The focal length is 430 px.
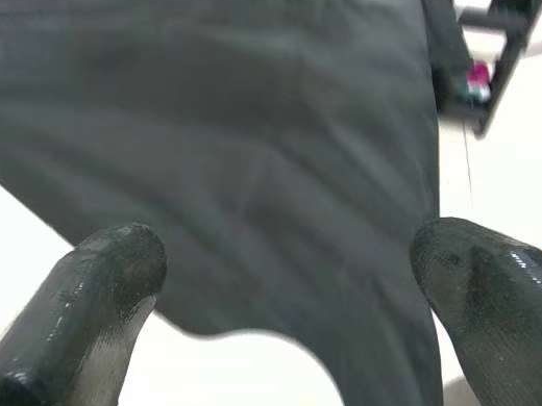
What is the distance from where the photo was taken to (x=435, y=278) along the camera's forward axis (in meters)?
0.093

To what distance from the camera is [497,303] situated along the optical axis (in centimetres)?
7.2

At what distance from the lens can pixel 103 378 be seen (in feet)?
0.215

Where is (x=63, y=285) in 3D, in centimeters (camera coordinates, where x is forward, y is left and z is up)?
(6.5, 3.3, -1.3)

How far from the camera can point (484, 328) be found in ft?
0.253

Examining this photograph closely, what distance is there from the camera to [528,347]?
66 mm

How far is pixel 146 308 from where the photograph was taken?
0.091 meters

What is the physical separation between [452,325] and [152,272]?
0.064 meters

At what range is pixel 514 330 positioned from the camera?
0.069 m

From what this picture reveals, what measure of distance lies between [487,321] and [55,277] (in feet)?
0.242

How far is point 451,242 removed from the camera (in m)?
0.088

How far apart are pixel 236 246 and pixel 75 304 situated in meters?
0.166

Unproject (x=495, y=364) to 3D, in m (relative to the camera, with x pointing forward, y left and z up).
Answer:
(0.074, -0.038, -0.028)

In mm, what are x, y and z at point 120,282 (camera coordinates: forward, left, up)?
(76, 27, -14)

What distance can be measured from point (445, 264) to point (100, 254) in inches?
2.67

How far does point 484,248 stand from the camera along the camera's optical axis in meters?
0.078
